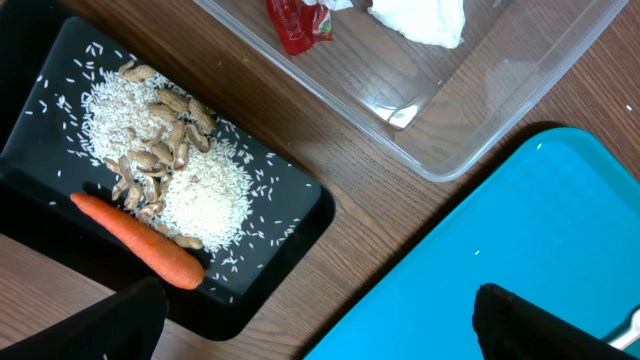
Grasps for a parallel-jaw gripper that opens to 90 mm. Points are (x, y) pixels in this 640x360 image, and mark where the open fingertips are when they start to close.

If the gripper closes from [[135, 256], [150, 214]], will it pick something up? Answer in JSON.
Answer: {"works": true}

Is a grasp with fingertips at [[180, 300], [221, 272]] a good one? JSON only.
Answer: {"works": false, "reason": "slips"}

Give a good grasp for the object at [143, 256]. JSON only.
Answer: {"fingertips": [[132, 256], [167, 221]]}

